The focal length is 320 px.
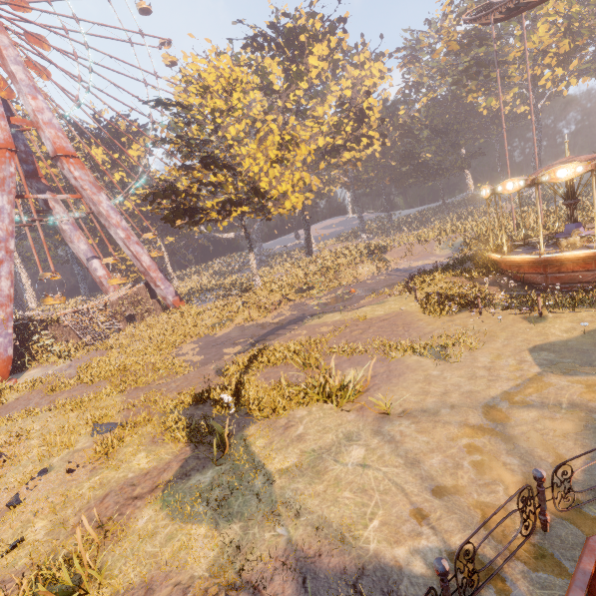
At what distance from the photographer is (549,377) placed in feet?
25.7

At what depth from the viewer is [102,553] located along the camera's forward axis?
19.8 feet

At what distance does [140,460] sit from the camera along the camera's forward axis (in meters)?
8.53

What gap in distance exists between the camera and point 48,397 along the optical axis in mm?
15613

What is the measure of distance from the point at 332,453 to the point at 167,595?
3598 millimetres

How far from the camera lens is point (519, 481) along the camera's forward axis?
536cm

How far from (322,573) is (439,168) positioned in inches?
2209

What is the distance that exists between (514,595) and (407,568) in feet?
4.19

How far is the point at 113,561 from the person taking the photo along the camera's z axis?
594 centimetres

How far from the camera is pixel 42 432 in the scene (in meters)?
11.3

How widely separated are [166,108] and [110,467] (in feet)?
76.1

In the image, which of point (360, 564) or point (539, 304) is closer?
point (360, 564)

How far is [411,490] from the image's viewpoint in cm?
565

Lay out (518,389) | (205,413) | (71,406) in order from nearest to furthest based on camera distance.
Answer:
(518,389) < (205,413) < (71,406)

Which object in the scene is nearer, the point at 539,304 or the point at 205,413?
the point at 205,413

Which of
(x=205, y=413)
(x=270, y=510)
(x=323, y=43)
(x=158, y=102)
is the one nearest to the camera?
(x=270, y=510)

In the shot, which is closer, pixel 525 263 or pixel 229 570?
pixel 229 570

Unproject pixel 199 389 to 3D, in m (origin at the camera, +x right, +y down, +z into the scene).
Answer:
(-3.51, 3.28, 11.54)

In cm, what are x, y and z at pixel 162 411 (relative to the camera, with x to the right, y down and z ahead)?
(-463, 389, 1108)

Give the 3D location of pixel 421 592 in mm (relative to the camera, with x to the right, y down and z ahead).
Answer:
(1627, 3856, 4158)

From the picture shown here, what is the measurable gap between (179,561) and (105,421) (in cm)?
740

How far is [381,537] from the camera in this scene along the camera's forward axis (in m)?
4.94

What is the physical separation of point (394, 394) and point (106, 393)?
36.0ft
